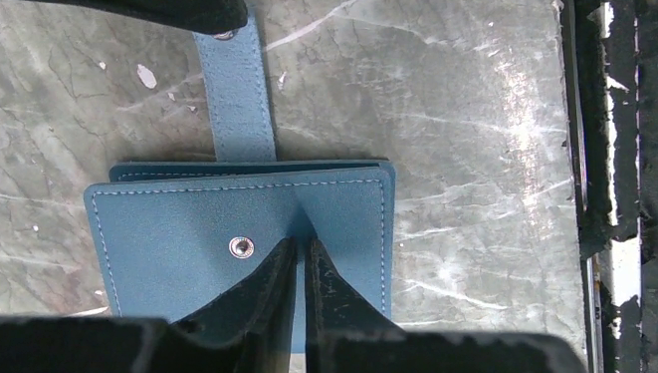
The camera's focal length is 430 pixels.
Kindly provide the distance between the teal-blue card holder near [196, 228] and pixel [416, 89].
8.8 cm
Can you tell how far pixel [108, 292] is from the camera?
15.5 cm
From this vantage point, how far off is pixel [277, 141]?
15.2 cm
